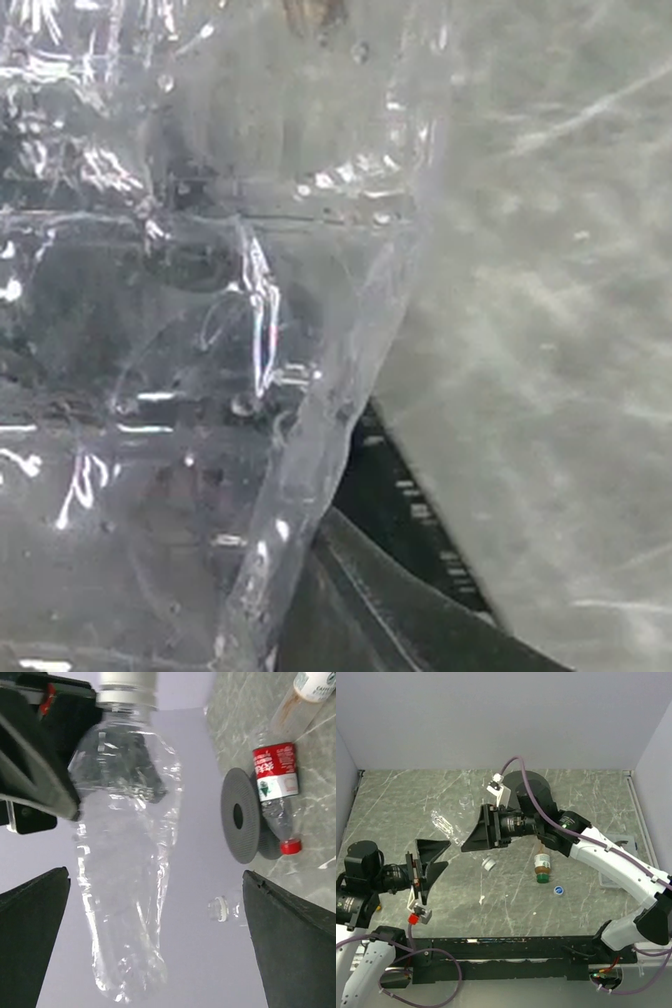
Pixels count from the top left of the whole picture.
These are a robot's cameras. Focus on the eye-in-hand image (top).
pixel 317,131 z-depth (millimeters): 129
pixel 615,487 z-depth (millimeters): 427
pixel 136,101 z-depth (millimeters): 124
